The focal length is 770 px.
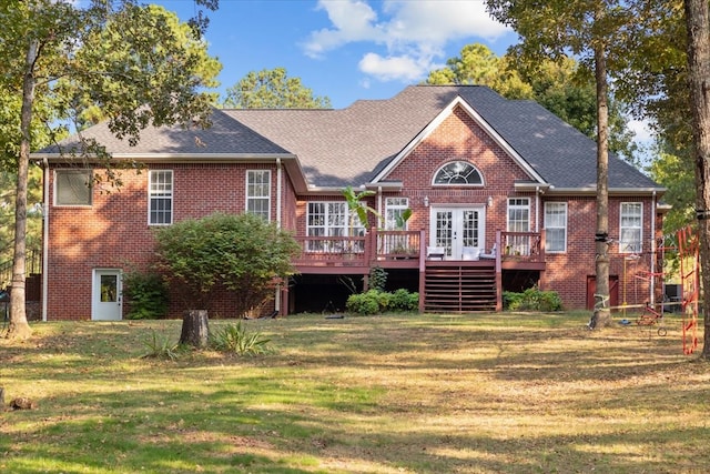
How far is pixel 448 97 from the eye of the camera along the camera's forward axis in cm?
3112

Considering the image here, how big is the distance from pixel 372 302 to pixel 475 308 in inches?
126

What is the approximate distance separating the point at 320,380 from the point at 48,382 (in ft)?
11.8

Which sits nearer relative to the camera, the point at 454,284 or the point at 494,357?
the point at 494,357

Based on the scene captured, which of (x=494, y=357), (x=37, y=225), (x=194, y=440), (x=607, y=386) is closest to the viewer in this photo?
(x=194, y=440)

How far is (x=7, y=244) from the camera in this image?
132 feet

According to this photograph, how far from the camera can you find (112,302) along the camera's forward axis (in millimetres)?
22766

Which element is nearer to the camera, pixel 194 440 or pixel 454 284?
pixel 194 440

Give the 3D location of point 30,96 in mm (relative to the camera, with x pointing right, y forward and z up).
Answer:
(-6108, 14461, 2652)

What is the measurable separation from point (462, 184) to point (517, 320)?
330 inches

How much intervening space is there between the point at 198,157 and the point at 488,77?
1363 inches

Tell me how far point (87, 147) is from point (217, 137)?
733 centimetres

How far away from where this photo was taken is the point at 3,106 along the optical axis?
22250mm

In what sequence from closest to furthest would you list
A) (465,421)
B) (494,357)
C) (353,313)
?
1. (465,421)
2. (494,357)
3. (353,313)

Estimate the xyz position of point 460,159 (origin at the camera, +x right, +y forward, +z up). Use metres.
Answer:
(3.54, 25.64, 2.59)

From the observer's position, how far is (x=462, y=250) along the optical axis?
25.8 m

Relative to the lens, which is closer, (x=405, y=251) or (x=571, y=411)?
(x=571, y=411)

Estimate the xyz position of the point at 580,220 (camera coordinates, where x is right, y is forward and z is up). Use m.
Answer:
(7.67, 26.09, 0.57)

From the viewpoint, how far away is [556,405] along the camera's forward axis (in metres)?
9.38

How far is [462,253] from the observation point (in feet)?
84.5

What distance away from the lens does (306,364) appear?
39.5ft

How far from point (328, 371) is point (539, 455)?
4.81 metres

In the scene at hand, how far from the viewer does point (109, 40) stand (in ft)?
50.1
